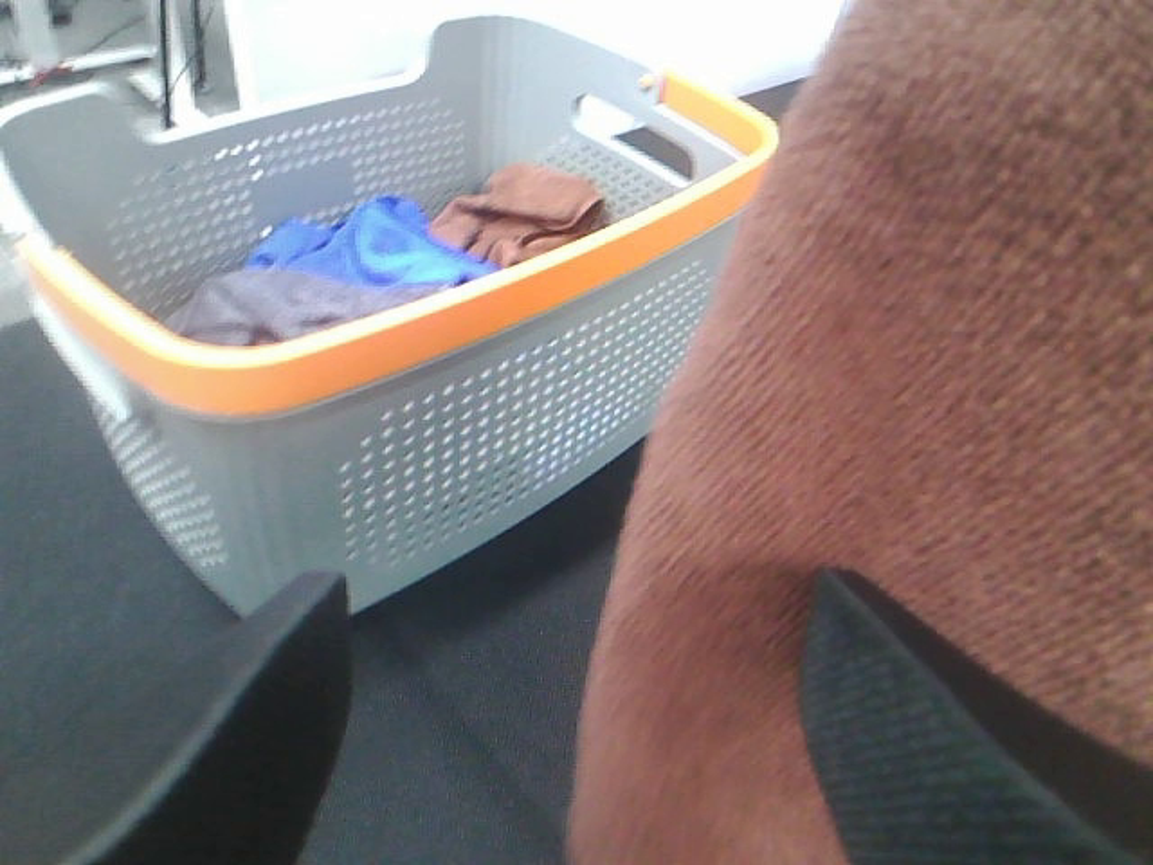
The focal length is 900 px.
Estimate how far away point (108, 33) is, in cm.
223.2
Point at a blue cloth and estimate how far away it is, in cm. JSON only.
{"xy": [363, 244], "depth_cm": 57.0}
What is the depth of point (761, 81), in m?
1.03
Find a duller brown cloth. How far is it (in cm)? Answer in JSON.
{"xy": [525, 206], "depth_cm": 61.7}
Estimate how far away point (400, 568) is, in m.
0.45
